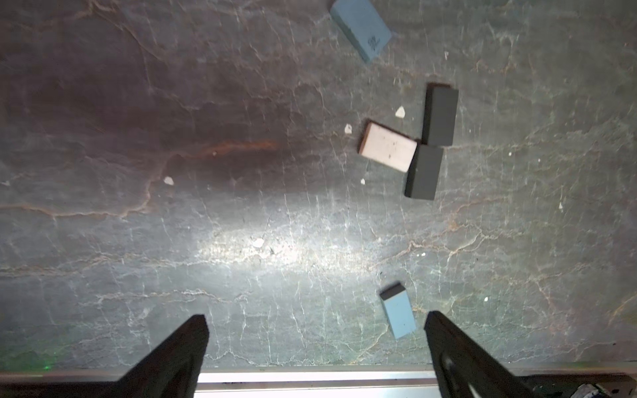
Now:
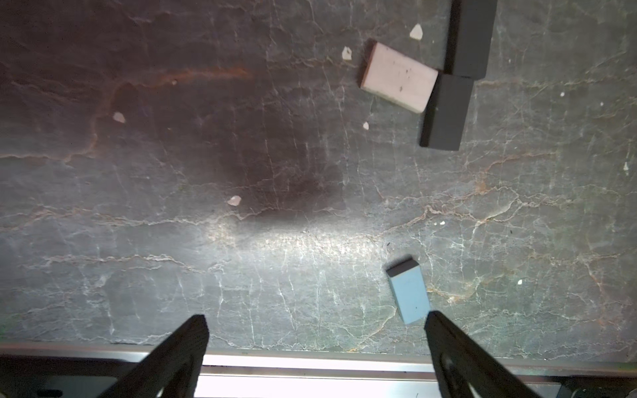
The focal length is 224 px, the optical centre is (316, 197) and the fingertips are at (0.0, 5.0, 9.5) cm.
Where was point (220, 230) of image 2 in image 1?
[246, 267]
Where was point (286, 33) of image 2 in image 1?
[302, 115]
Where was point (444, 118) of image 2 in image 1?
[422, 176]
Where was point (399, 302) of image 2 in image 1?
[390, 320]
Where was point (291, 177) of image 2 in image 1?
[304, 223]
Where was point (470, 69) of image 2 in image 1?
[440, 141]
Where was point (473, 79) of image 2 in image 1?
[443, 146]
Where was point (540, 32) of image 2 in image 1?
[491, 110]
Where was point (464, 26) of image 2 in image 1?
[435, 110]
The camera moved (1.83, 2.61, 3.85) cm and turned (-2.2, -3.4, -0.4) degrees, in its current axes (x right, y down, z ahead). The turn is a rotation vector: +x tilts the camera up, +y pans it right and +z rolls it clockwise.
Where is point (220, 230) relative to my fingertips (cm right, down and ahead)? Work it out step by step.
In image 1: (246, 267)
Lens distortion: small
With the camera's turn undone = (246, 267) rotated by (2.2, 3.4, 0.4) degrees = (261, 256)
Parallax in x = 261 − 220 = 41 px
Pixels from centre = 261 − 316 = -55 px
Depth = (focal length × move right − pixels from centre × move ahead) / parallax = (224 × 1.83 − (-55) × 3.85) / 41 = (409.92 − (-211.75)) / 41 = 621.67 / 41 = 15.2 cm
Right of the camera = (x − centre x) × depth / focal length = (220 − 316) × 15.2 / 224 = -6.5 cm
Down from the camera = (y − centre y) × depth / focal length = (230 − 197) × 15.2 / 224 = 2.2 cm
From the fingertips = (right, down, depth) − fingertips = (-6.5, 2.2, 15.2) − (0.0, 5.0, 9.5) = (-6.5, -2.8, 5.7) cm
Is that point where the fingertips would close? no
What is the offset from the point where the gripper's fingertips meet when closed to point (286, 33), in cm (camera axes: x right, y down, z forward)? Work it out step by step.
In image 1: (302, 115)
Lens distortion: small
With the camera's turn undone = (302, 115) rotated by (2.2, 3.4, 0.4) degrees = (316, 105)
Parallax in y = 105 − 33 = 72 px
Pixels from centre = 105 − 197 = -92 px
Depth = (focal length × move down − pixels from centre × move ahead) / parallax = (224 × 2.61 − (-92) × 3.85) / 72 = (584.64 − (-354.2)) / 72 = 938.84 / 72 = 13.0 cm
Right of the camera ≈ -1.7 cm
Down from the camera ≈ -8.9 cm
From the fingertips = (right, down, depth) − fingertips = (-1.7, -8.9, 13.0) − (0.0, 5.0, 9.5) = (-1.7, -13.9, 3.5) cm
Is that point where the fingertips would close? no
